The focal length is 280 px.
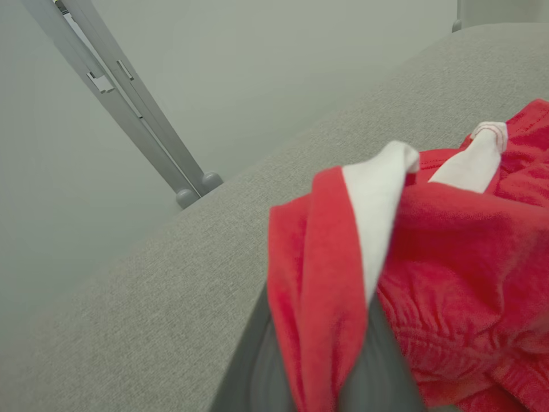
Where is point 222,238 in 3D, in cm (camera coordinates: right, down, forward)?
(-5.0, 3.2, 28.0)

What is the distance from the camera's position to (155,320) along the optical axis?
0.781 ft

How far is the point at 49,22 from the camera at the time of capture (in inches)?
16.76

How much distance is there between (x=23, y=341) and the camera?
0.289 metres

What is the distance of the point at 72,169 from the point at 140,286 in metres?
0.368

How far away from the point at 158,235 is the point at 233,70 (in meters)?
0.393

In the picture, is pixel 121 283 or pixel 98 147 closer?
pixel 121 283

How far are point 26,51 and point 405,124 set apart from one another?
54.8cm

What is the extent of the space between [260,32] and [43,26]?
0.352m

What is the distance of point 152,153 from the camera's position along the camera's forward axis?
22.77 inches

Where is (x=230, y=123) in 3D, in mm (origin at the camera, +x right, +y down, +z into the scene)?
(-95, -181, 619)

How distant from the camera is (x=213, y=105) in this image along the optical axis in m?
0.585

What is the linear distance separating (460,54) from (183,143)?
532 millimetres

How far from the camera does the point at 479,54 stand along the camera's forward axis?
0.385m

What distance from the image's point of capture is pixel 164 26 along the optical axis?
19.26 inches

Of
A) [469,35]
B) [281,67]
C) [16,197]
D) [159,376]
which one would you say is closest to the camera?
[159,376]

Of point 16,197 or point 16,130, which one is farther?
point 16,197

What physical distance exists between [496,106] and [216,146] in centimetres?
51.3

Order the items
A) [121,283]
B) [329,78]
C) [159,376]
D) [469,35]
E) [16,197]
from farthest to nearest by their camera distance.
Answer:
[329,78] → [16,197] → [469,35] → [121,283] → [159,376]

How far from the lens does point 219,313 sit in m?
0.217

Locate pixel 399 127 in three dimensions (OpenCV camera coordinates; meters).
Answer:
(0.144, -0.091, 0.306)

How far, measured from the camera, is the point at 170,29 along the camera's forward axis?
49.5 cm
